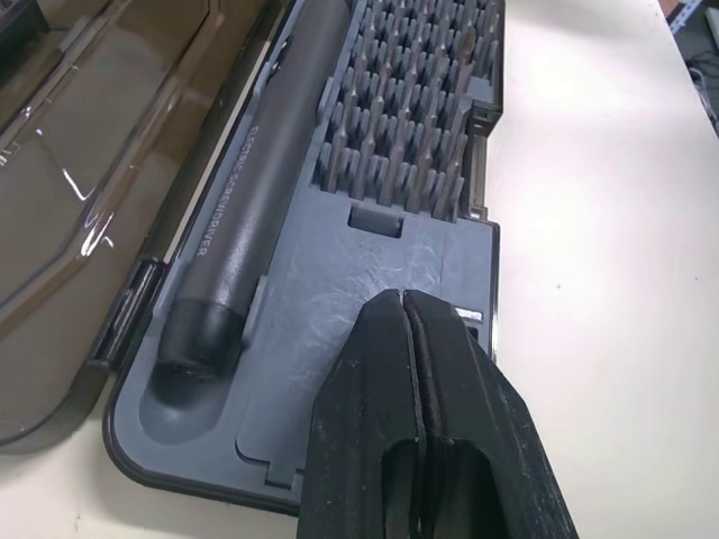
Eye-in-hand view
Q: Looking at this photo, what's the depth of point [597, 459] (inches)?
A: About 4.5 in
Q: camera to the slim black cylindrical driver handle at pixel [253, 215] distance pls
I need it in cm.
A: About 10.5 cm
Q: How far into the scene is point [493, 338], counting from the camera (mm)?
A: About 107 mm
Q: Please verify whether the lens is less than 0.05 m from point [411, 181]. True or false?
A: False
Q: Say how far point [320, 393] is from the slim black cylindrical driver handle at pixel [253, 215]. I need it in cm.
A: About 5.4 cm
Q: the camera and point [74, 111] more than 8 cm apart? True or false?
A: True
